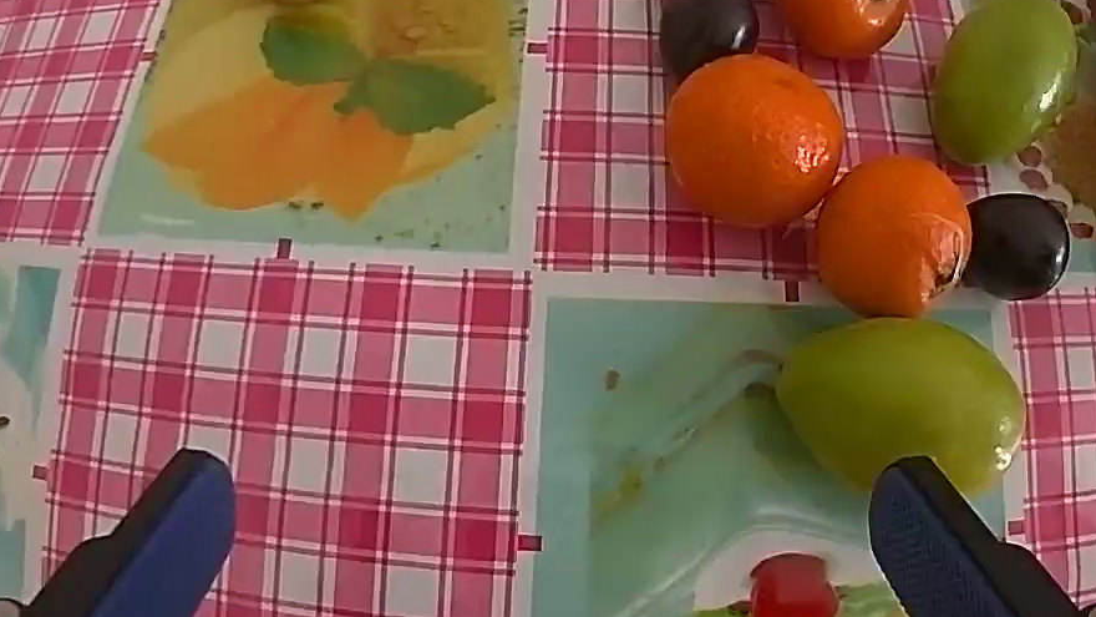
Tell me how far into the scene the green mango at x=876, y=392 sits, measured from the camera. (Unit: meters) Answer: 0.139 meters
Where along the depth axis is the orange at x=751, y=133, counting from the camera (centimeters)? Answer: 15.5 centimeters
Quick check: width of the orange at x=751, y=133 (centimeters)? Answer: 4.0 centimeters
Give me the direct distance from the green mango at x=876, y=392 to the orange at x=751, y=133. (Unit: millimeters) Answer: 59 millimeters
